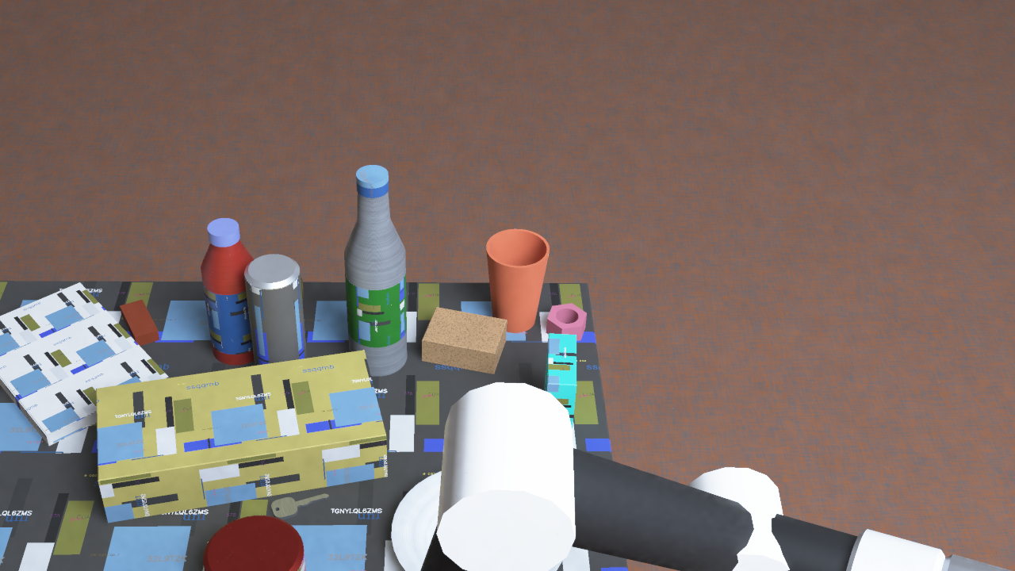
Can you tell how far the box at pixel (464, 340) is from the camera, in meters? Tell me briefly.
Looks like 1.33 metres.
Depth to the nut at pixel (566, 316), please. Measure in meters. Answer in a sentence.
Its depth is about 1.39 metres.
Check whether the distance from the camera to the block at pixel (139, 322) is below 0.6 metres. Reply YES or NO.
NO
Depth check: which is nearer the camera, the surface at (178, 437) or the surface at (978, 2)? Answer in a sentence.
The surface at (178, 437) is nearer the lens.
Say whether the surface at (316, 329) sits closer to the lens than the surface at (557, 213) does. Reply YES or NO.
YES
